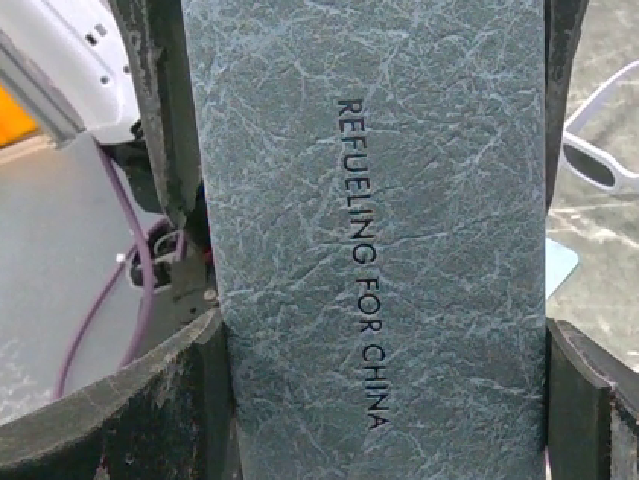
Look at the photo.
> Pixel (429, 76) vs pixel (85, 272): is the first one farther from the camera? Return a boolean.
False
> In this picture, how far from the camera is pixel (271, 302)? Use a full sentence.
As far as I can tell, pixel (271, 302) is 13.3 cm from the camera.
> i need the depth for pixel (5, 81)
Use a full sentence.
The depth of pixel (5, 81) is 80.4 cm.
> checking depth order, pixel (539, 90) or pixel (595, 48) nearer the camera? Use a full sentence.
Between pixel (595, 48) and pixel (539, 90), the nearer to the camera turns out to be pixel (539, 90).
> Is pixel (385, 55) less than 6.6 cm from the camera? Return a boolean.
False
